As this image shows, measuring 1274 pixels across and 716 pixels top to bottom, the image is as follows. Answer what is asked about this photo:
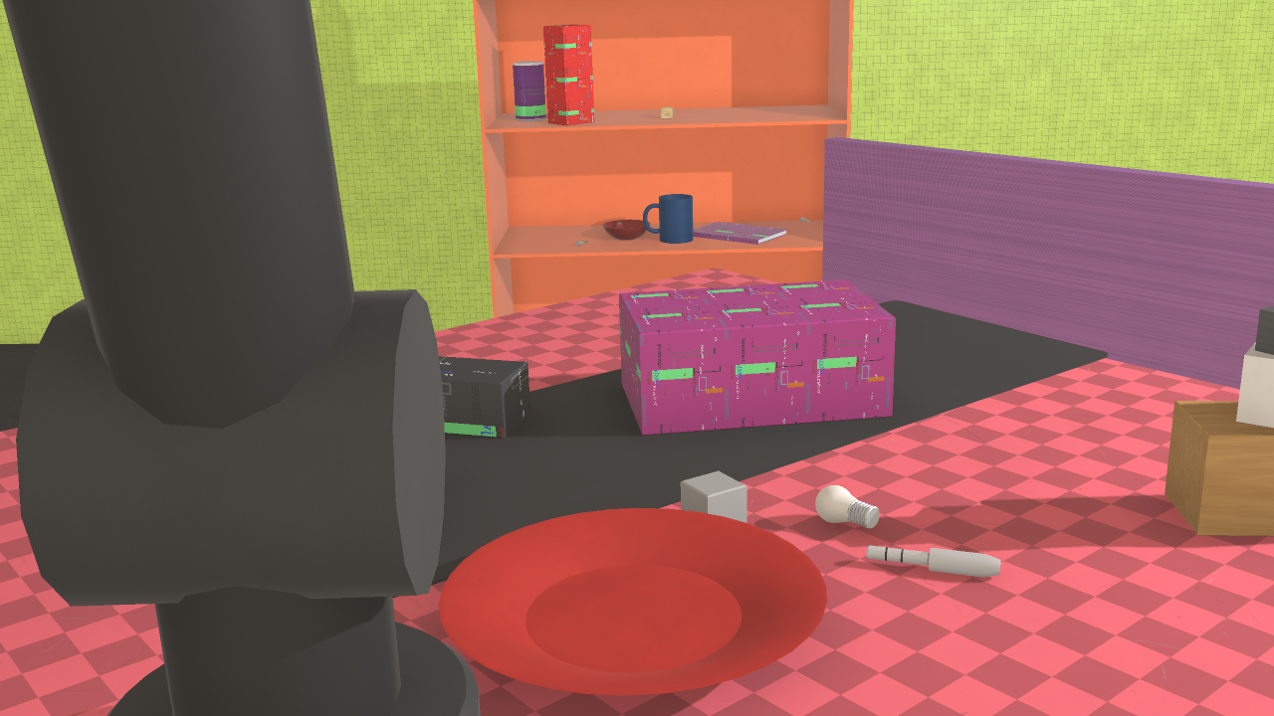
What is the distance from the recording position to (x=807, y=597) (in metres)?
0.541

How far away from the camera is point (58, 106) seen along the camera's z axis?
12.53 inches

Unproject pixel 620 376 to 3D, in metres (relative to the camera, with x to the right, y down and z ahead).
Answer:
(-0.012, 0.013, 0.887)

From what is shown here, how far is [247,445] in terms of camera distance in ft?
1.179

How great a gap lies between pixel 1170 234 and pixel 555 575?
2.220 feet

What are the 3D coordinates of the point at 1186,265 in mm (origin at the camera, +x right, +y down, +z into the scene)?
(451, -76, 1016)

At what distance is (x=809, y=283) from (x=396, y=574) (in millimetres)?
531

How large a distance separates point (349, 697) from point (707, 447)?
373 millimetres

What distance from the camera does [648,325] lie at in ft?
2.523

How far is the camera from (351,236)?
387.9cm

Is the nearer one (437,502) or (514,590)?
(437,502)

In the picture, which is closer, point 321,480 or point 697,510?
point 321,480

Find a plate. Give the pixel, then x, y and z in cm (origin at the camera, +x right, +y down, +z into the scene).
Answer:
(632,602), at (-0.2, 11.1, 56.5)

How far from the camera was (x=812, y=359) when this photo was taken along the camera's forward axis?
773 mm

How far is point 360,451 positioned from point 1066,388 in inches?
23.92

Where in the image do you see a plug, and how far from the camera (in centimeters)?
[941,560], 58.7 centimeters

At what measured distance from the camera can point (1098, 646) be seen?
525mm

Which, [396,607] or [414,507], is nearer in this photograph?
[414,507]

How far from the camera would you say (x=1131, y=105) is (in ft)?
12.218
